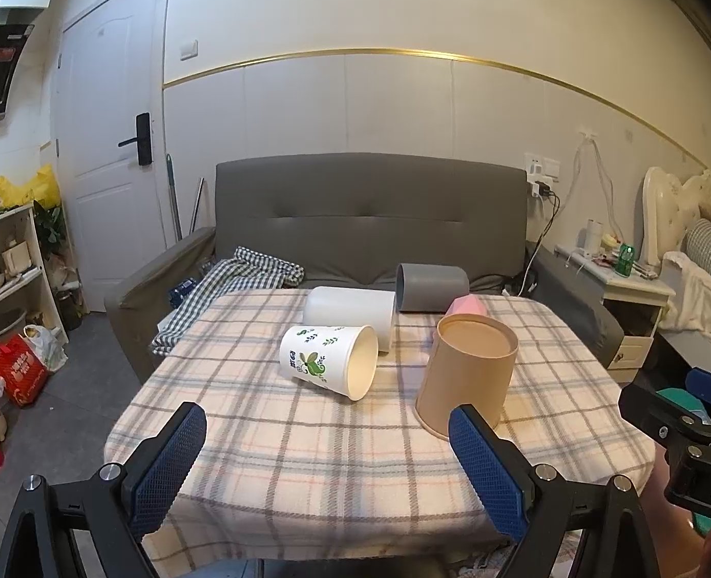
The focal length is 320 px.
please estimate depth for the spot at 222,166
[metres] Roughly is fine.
1.05m.

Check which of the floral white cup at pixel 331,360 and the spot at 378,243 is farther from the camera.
The spot at 378,243.

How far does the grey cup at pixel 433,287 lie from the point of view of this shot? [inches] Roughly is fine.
17in.

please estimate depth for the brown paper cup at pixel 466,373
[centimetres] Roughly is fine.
22cm.

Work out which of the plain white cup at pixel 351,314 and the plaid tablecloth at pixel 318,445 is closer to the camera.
The plaid tablecloth.

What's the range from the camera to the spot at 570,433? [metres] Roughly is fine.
0.24m.

